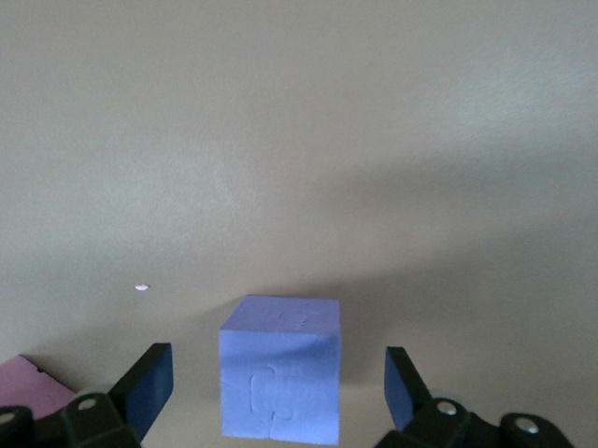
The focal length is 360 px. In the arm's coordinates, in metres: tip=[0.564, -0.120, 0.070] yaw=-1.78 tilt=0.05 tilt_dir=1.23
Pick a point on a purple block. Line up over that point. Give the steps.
Purple block: pixel (281, 369)
Going straight down, the gripper lands at: (280, 358)
Error right in the image ≈ 0.001 m
Error up in the image ≈ -0.005 m
Image right, in the arm's axes = (cos(yaw), sin(yaw)) = (cos(-1.78), sin(-1.78)) = (-0.208, -0.978)
Image up, in the arm's axes = (-sin(yaw), cos(yaw)) = (0.978, -0.208)
Move = error right * image right + error up * image up = 0.001 * (-0.208, -0.978) + (-0.005) * (0.978, -0.208) = (-0.005, 0.000) m
New position = tip + move = (0.564, -0.120) + (-0.005, 0.000) = (0.559, -0.120) m
Length of the move = sqrt((-0.005)^2 + 0.000^2) = 0.005 m
Lined up to begin with (within 0.02 m)? 0.005 < 0.02, so yes
